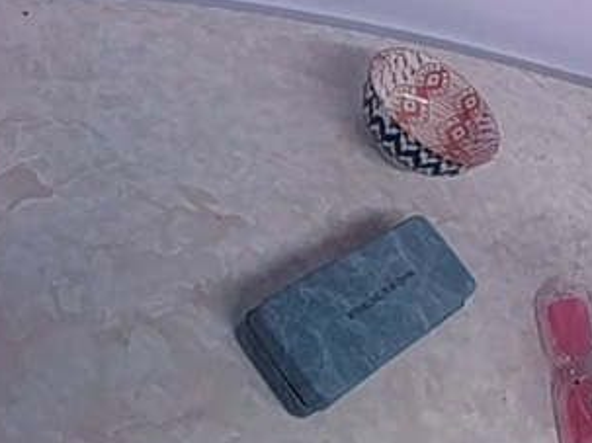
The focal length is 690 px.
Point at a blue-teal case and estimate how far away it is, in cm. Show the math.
Position in the image: (323, 334)
Endpoints: (324, 266), (390, 358)
Size in the image = √((390 − 324)² + (358 − 266)²) = 113 px
True size ≈ 6.5 cm
Distance = focal length × true size / size in the image = 690 × 6.5 / 113 = 39.7 cm
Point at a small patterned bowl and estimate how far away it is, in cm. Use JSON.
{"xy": [432, 121], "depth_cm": 54.5}
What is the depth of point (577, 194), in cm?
63.0
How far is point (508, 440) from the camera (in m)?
0.436
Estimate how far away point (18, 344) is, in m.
0.337
